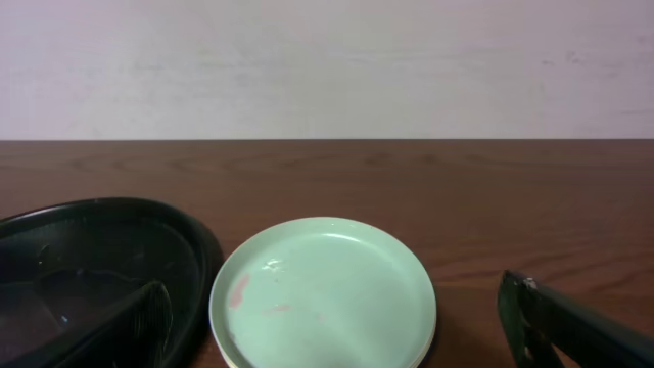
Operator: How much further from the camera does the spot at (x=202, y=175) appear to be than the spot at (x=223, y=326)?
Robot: Approximately 26.2 centimeters.
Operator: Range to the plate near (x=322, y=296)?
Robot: Approximately 29.5 centimeters.
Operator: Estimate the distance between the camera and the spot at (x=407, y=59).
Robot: Approximately 54.1 centimeters.
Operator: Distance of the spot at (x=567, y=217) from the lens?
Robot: Approximately 39.1 centimeters.
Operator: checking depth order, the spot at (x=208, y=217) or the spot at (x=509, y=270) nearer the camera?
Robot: The spot at (x=509, y=270).
